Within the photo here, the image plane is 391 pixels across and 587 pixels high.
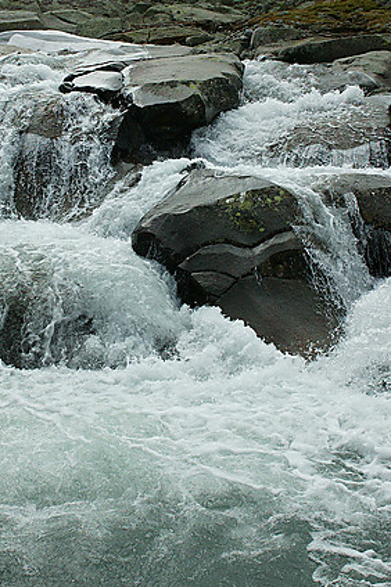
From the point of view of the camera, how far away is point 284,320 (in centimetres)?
1131

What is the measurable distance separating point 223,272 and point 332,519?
5.62m

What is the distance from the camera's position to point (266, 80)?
21459mm

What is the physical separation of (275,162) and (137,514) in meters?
12.5

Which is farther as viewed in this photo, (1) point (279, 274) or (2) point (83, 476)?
(1) point (279, 274)

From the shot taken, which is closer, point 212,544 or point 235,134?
point 212,544

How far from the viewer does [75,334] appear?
10.8 metres

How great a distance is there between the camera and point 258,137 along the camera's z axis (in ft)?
60.2

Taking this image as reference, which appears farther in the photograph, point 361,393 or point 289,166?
point 289,166

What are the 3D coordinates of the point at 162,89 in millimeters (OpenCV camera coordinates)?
(-963, -6112, 17899)

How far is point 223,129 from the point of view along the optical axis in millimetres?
18986

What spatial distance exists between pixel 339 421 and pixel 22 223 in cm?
999

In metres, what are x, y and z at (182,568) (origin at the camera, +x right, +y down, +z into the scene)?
(-0.13, 2.42, 6.12)

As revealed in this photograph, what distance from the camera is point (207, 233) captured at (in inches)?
479

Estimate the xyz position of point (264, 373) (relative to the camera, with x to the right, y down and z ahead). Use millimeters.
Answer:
(1065, 1187, 10186)

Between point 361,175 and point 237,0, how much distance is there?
48.6 meters

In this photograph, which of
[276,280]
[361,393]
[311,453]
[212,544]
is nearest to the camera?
[212,544]

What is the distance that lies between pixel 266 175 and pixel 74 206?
18.0 ft

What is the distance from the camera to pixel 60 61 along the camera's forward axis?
22.4 m

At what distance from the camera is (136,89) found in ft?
59.3

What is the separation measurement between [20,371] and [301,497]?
5.04m

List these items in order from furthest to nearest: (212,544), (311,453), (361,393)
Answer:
(361,393), (311,453), (212,544)

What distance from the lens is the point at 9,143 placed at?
1712 cm
